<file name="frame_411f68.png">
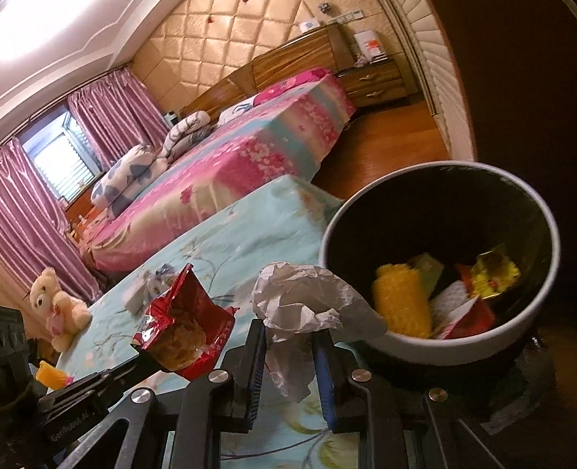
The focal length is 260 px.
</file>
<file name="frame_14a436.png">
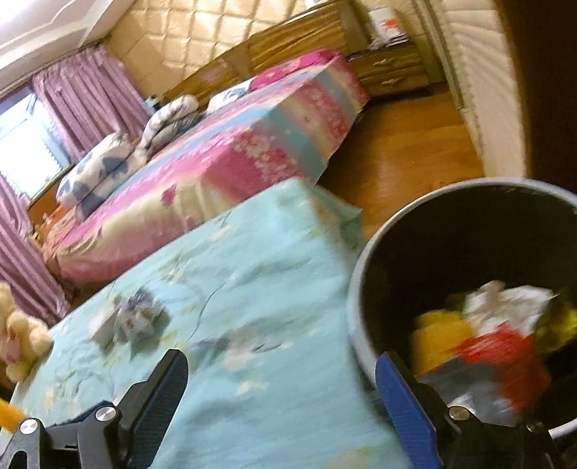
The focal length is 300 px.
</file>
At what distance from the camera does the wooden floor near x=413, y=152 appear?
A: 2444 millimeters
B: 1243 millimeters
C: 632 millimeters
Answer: B
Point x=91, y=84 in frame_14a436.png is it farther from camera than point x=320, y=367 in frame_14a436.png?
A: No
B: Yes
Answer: B
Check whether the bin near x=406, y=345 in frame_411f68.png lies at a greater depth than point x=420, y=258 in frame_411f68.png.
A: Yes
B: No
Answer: B
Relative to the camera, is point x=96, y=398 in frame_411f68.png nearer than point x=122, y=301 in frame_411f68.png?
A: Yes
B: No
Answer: A
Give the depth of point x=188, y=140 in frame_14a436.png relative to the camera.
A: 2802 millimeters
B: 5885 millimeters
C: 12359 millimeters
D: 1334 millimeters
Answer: D
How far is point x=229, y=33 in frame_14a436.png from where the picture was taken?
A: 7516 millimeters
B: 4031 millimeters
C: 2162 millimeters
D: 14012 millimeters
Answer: C
